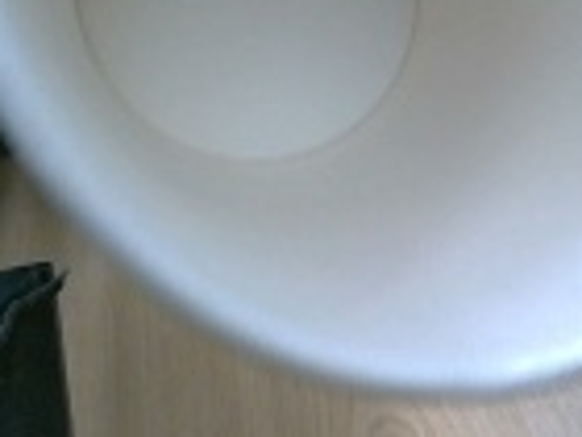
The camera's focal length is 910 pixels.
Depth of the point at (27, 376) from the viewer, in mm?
83 millimetres
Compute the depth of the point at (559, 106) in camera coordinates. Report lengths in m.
0.110 metres
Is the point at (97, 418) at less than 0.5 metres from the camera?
yes
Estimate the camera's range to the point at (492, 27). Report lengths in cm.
12.7 centimetres
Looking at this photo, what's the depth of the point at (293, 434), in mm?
244 millimetres
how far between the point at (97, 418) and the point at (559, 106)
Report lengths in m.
0.187 metres
